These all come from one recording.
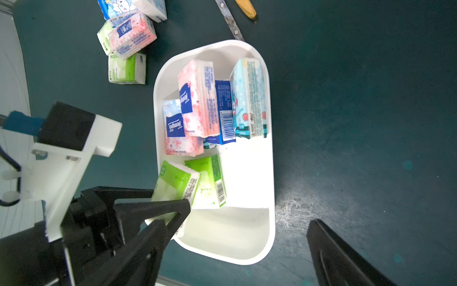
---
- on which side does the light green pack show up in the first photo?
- left
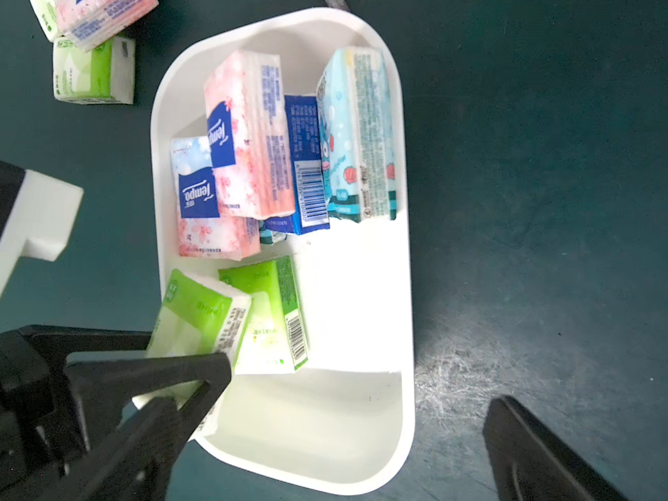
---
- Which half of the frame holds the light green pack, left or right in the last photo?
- left
